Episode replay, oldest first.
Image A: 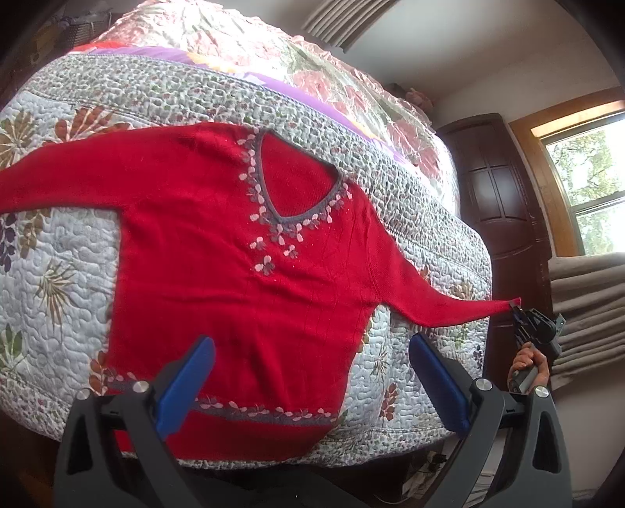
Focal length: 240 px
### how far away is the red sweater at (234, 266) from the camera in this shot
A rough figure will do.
332 millimeters from the camera.

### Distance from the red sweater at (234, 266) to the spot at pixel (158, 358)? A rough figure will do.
Around 174 millimeters, point to point.

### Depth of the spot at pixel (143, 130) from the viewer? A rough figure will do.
Approximately 269 millimeters.

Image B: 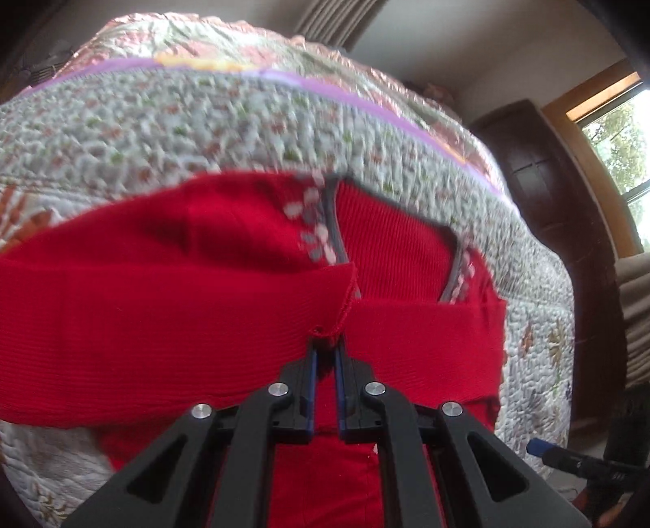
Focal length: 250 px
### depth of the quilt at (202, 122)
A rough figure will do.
Around 163 millimeters.

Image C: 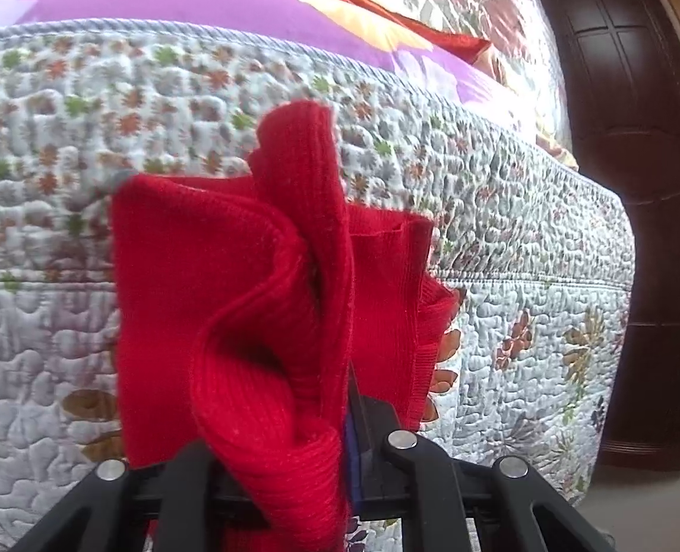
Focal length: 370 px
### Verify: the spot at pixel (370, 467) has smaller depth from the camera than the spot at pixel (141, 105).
Yes

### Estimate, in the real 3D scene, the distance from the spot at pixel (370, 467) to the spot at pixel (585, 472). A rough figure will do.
Close to 790 millimeters.

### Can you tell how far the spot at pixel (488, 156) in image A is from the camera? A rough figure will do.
Estimated at 1043 millimeters.

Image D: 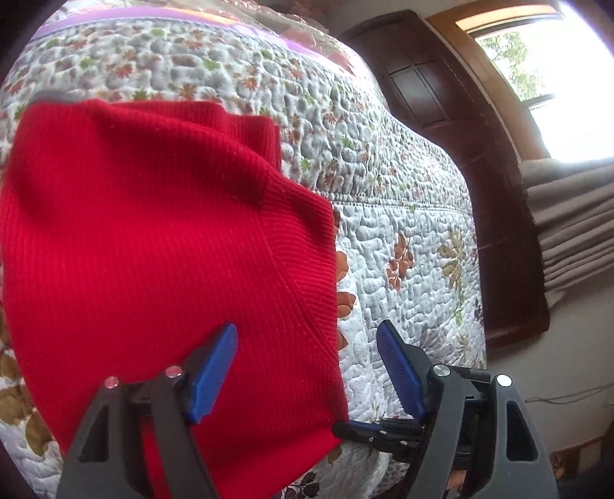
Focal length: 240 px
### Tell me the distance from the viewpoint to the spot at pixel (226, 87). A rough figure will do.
Maybe 129 millimeters.

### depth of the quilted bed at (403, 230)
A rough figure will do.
327 millimeters.

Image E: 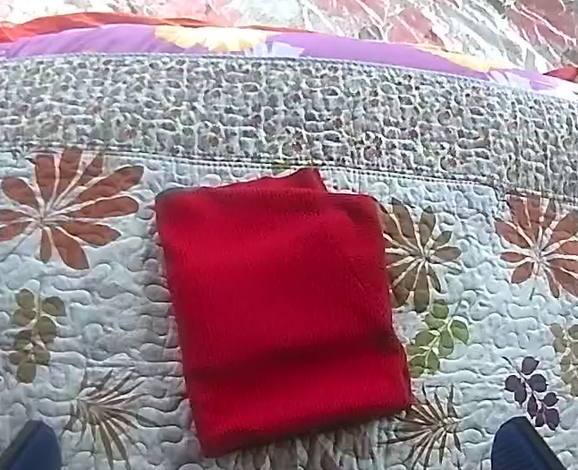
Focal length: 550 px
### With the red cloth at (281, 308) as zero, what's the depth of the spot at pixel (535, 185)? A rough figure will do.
The spot at pixel (535, 185) is farther by 156 millimeters.

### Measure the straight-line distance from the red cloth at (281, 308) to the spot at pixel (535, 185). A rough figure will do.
About 403 millimeters, straight-line.

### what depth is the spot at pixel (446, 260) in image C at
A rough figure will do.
The camera is 333 millimeters from the spot at pixel (446, 260) in image C.

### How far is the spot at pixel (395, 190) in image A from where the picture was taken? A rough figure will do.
Around 506 millimeters.

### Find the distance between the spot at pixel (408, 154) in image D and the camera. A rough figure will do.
Maybe 353 millimeters.

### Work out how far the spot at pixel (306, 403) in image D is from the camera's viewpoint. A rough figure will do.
It's roughly 152 millimeters from the lens.

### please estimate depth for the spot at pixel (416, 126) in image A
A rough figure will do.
About 1038 millimeters from the camera.

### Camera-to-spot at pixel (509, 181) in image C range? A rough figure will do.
The depth is 334 millimeters.

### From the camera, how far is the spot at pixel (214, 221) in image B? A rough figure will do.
The camera is 155 millimeters from the spot at pixel (214, 221) in image B.

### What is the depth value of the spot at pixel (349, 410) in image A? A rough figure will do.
The spot at pixel (349, 410) in image A sits about 397 millimeters away.

